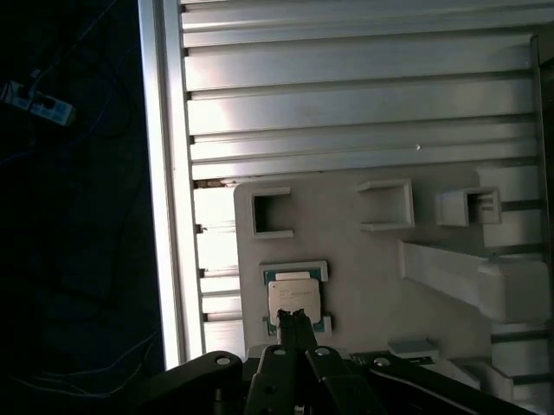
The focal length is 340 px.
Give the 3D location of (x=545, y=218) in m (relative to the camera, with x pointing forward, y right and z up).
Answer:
(0.295, 0.236, -0.004)

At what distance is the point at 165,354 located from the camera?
29.6 cm

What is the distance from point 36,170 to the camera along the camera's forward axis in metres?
1.12

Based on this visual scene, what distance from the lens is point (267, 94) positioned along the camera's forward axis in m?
0.31

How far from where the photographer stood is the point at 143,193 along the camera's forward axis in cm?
112.9

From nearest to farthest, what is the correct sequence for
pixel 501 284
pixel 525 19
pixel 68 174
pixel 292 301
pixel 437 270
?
pixel 501 284 < pixel 437 270 < pixel 292 301 < pixel 525 19 < pixel 68 174

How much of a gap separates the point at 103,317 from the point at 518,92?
1.23 metres

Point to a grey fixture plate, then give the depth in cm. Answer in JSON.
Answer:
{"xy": [363, 277], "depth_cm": 30.0}

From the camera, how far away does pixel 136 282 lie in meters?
1.13

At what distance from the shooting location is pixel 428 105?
12.04 inches

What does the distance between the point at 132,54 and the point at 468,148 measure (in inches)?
45.35

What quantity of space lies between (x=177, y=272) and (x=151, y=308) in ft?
3.00

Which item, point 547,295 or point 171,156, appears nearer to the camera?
point 547,295

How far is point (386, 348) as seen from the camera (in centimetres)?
30.0

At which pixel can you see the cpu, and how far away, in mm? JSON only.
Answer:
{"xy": [293, 296], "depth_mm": 285}

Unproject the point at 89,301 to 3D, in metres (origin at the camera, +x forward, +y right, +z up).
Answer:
(1.127, -0.615, -0.289)

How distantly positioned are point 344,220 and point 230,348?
0.505 feet

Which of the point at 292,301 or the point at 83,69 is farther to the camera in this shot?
the point at 83,69

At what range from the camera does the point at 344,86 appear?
1.005ft
